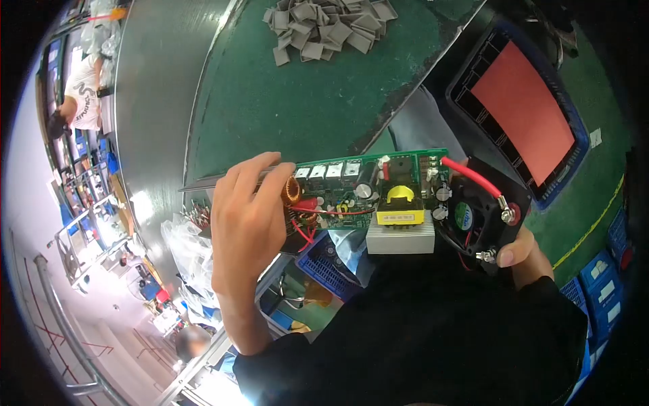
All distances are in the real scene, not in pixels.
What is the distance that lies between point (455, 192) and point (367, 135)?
111 millimetres

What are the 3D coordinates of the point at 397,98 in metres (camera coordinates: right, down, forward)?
(0.074, -0.099, 0.178)

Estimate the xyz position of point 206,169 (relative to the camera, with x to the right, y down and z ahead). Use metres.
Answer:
(-0.222, -0.056, 0.346)

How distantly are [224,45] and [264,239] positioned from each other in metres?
0.272

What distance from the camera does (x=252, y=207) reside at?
6.85 inches

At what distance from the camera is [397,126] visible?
1.414ft

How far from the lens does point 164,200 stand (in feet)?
1.804

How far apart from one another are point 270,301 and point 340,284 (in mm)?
1028

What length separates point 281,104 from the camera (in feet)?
0.752

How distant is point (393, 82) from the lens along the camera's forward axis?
0.171 m

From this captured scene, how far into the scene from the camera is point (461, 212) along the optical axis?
0.169m

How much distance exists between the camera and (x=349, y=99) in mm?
197

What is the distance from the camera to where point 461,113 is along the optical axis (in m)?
0.496

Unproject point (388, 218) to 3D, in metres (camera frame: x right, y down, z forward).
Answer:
(0.060, 0.018, 0.183)

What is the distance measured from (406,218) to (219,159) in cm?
30.1

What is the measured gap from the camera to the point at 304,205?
0.815 ft
